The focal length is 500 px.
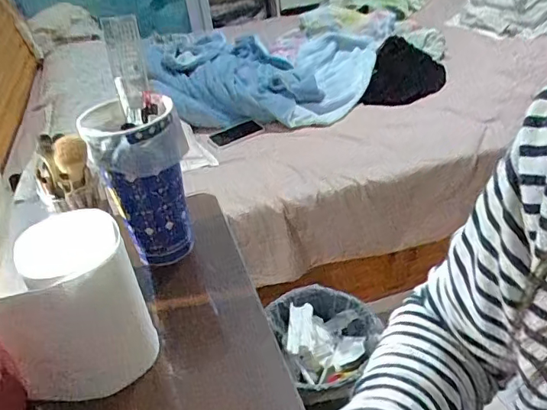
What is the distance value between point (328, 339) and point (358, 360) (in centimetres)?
9.6

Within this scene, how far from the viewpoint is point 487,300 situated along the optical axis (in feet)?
1.053

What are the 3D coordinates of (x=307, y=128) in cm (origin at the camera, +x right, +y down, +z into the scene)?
(9.9, -22.1, 146.3)

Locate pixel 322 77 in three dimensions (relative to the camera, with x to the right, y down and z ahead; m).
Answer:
(0.158, -0.408, 1.618)

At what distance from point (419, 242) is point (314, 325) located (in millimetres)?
435

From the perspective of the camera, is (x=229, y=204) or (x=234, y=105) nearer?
(x=229, y=204)

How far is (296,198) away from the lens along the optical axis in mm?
1209

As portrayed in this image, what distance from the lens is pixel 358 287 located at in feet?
4.665

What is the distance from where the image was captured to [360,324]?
1065 mm

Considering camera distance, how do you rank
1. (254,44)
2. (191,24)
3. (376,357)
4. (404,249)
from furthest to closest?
(191,24)
(254,44)
(404,249)
(376,357)

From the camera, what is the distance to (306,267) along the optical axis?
1288 millimetres

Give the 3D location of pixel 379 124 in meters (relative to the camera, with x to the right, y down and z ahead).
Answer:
(0.308, -0.235, 1.468)

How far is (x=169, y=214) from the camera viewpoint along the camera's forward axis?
19.94 inches

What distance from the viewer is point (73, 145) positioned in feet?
1.375

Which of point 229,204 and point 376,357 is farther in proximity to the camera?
point 229,204

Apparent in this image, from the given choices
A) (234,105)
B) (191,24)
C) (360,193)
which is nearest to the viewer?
(360,193)

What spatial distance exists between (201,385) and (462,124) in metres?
1.082

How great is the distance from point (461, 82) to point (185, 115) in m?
0.919

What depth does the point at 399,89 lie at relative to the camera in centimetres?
162.6

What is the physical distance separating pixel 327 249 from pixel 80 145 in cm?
90.8

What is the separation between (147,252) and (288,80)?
115.3cm

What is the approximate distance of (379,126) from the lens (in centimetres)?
145.9

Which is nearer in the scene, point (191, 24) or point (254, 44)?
point (254, 44)
